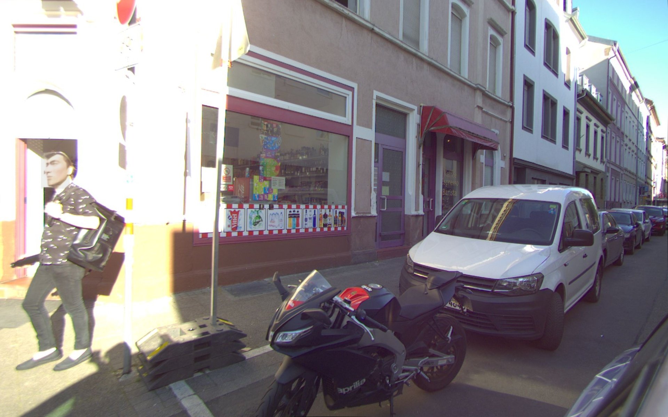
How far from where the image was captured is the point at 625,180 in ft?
114

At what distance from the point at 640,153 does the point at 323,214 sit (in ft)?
169

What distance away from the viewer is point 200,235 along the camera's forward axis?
5145 mm

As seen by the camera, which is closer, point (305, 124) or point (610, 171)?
point (305, 124)

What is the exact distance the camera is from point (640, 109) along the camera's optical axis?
4145 centimetres

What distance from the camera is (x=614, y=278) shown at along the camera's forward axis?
7.21 metres

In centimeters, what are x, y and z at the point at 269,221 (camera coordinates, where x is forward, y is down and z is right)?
(605, 29, -105)

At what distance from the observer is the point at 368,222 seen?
777 centimetres

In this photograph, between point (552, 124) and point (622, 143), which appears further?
point (622, 143)

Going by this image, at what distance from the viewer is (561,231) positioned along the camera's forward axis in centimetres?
405

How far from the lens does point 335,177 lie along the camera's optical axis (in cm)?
763

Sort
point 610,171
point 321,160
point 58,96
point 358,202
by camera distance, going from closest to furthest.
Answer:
point 58,96 < point 358,202 < point 321,160 < point 610,171

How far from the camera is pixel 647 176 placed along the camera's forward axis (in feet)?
151

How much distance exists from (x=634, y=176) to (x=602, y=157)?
1810 cm

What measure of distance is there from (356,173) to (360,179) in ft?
0.57

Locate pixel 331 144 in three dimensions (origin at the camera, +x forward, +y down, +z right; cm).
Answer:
(773, -130, 5)

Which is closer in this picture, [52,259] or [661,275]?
[52,259]

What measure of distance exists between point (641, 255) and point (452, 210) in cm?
974

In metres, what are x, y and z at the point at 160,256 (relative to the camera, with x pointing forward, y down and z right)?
(4.66, 0.68, -2.28)

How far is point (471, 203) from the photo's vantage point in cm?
576

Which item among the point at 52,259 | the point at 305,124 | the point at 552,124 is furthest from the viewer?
the point at 552,124

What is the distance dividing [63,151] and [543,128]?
18.4m

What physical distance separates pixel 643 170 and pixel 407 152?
5272cm
